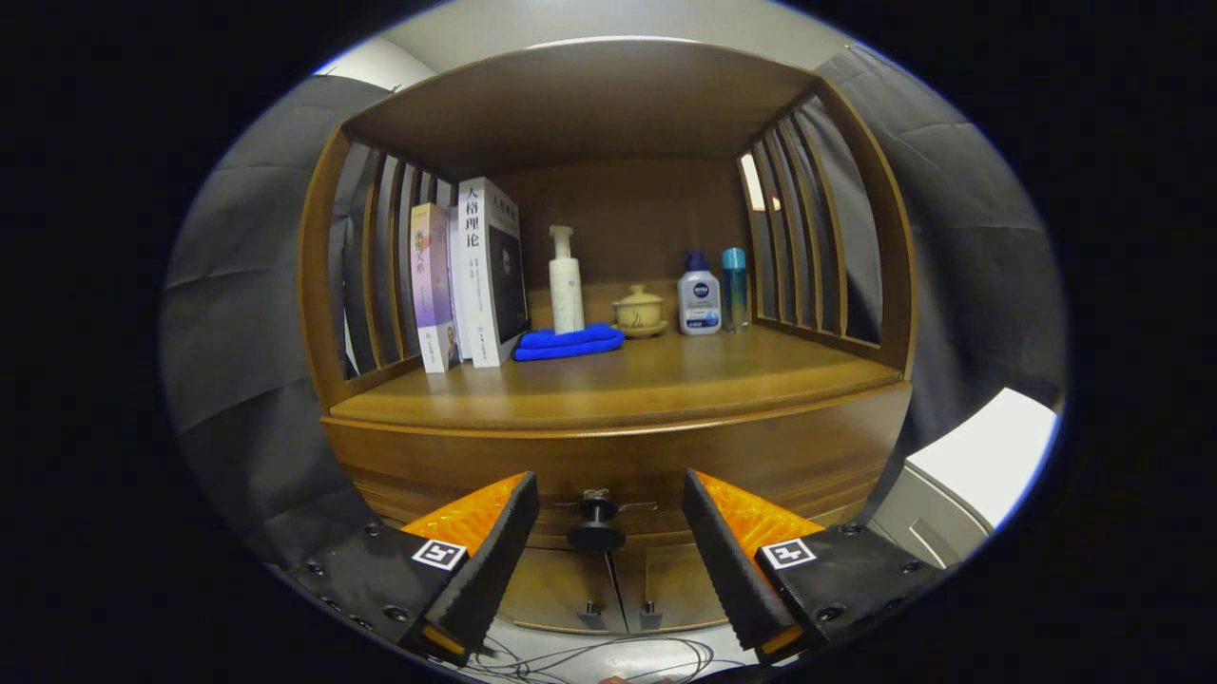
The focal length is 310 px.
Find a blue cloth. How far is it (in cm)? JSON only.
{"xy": [543, 345], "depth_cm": 36.6}
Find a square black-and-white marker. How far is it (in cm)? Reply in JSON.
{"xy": [437, 554], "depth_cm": 6.3}
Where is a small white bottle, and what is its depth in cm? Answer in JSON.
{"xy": [699, 295], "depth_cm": 42.7}
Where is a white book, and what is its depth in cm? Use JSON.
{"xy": [492, 267], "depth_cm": 34.7}
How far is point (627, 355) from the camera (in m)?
0.35
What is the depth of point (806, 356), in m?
0.27
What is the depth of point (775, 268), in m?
0.41
